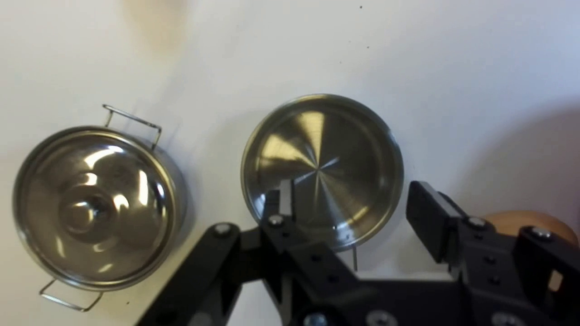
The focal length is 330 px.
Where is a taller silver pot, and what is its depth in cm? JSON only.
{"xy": [99, 196], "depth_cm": 20.3}
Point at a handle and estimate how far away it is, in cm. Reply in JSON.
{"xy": [113, 110], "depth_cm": 23.1}
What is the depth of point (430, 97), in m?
0.223
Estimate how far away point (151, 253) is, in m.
0.208
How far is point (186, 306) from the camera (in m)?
0.084
